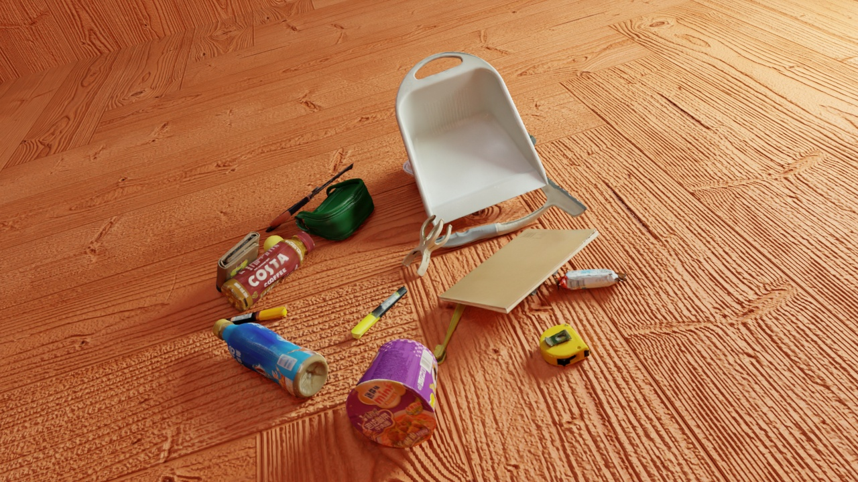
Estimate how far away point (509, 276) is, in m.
0.92
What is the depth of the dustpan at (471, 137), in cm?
108.1
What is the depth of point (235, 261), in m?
1.04
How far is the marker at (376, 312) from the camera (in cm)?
95.5
